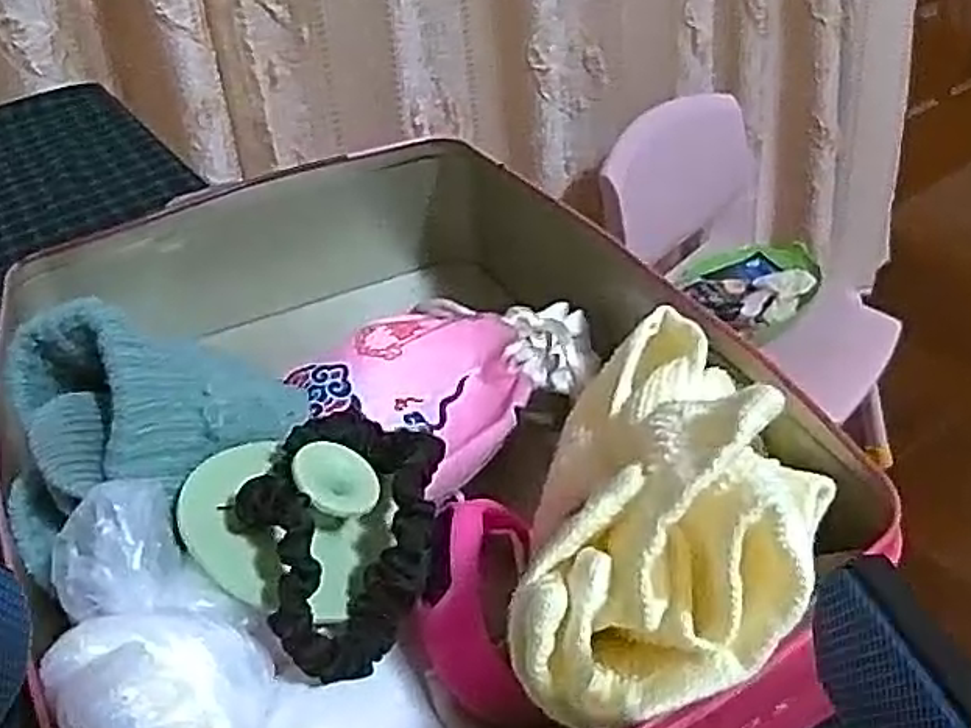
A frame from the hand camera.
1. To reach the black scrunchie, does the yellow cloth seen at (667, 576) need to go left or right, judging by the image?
Left
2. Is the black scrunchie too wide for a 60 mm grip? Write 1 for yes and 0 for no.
0
